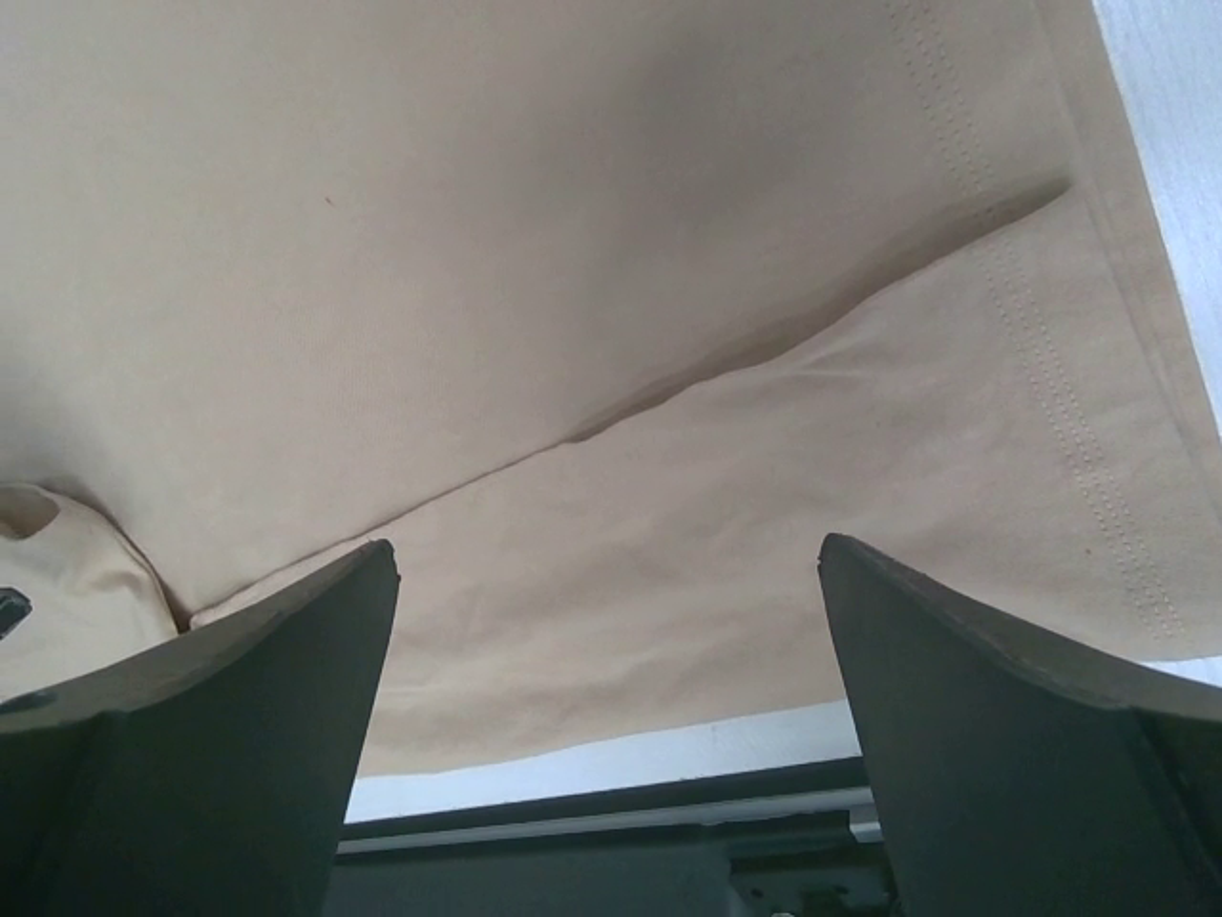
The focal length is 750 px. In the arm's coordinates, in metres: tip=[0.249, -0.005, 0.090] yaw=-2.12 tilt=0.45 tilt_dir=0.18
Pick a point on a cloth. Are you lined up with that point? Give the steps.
Cloth: at (100, 612)
Going straight down, the gripper lands at: (692, 397)
Error right in the image ≈ -0.288 m
Error up in the image ≈ -0.153 m
Image right, in the arm's axes = (cos(yaw), sin(yaw)) = (cos(-2.12), sin(-2.12)) = (-0.522, -0.853)
Image up, in the arm's axes = (-sin(yaw), cos(yaw)) = (0.853, -0.522)
Move = error right × image right + error up × image up = -0.288 × (-0.522, -0.853) + (-0.153) × (0.853, -0.522) = (0.020, 0.326) m
New position = tip + move = (0.249, -0.005) + (0.020, 0.326) = (0.269, 0.321) m
Length of the move = √(0.020² + 0.326²) = 0.327 m
Lined up (within 0.02 m)? 0.327 ≥ 0.02, so no
